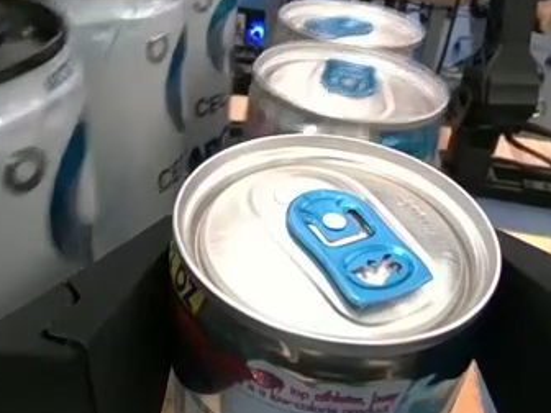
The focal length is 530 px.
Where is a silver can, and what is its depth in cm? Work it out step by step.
Position in the image: (327, 87)
Edge pixels: (252, 85), (443, 111)
Size in pixels = sqrt((443 - 252)**2 + (111 - 85)**2) = 193 px
True size ~ 4.7 cm
Depth = focal length * true size / size in pixels = 530 * 4.7 / 193 = 12.9 cm
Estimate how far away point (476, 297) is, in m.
0.07
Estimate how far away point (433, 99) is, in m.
0.13
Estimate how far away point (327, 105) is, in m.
0.13
